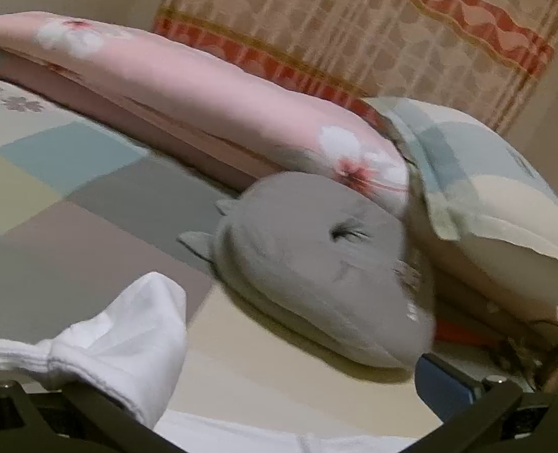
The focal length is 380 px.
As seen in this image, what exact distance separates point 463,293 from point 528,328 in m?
0.189

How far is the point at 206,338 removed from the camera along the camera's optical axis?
0.355 meters

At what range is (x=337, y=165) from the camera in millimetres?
604

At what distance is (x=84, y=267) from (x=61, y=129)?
373 mm

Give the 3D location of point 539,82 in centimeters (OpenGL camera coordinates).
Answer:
(166.2, 99.0, -190.3)

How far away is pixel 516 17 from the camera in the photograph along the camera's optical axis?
1.730m

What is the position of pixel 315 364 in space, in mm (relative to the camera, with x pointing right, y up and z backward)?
(40, -149, -393)

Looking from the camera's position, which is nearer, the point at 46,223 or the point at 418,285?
the point at 46,223

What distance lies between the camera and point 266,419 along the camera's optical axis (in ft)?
0.990

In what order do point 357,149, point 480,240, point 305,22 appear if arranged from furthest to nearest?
point 305,22 > point 357,149 > point 480,240

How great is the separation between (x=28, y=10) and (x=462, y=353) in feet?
6.718

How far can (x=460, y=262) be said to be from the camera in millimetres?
599

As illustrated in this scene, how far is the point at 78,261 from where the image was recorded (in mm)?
358

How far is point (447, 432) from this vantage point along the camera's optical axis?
0.063 m

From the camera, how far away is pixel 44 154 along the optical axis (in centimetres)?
49.6

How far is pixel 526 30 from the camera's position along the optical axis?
1743 mm

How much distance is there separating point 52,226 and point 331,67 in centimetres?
199.3

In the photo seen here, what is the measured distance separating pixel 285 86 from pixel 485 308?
1.805 m

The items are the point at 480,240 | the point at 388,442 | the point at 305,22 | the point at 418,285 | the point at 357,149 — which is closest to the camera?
the point at 388,442

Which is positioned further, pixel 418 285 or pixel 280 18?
pixel 280 18

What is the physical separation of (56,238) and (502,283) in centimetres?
61.5

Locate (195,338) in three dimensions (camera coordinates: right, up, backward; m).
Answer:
(-0.081, -0.106, -0.349)
